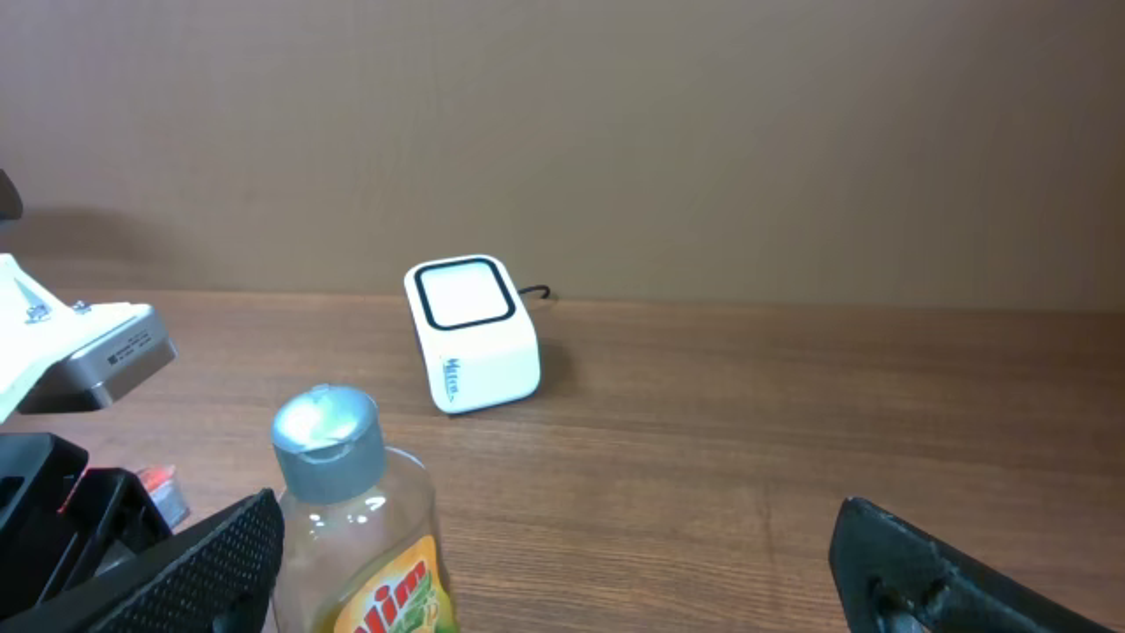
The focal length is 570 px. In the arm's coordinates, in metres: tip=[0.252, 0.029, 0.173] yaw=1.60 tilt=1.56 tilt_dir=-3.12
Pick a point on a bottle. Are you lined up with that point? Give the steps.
Bottle: at (361, 577)
Where the gripper would land if lowered straight down: below the image
Error right in the image ≈ -0.063 m
Error up in the image ≈ 0.056 m
Image right, in the arm's axes = (cos(yaw), sin(yaw)) = (cos(1.60), sin(1.60)) = (-0.029, 1.000)
Image up, in the arm's axes = (-sin(yaw), cos(yaw)) = (-1.000, -0.029)
Move = error right × image right + error up × image up = -0.063 × (-0.029, 1.000) + 0.056 × (-1.000, -0.029) = (-0.054, -0.065) m
New position = tip + move = (0.252, 0.029) + (-0.054, -0.065) = (0.198, -0.036) m
Length of the move = √((-0.054)² + (-0.065)²) = 0.085 m
Lined up (within 0.02 m)? 0.085 ≥ 0.02, so no
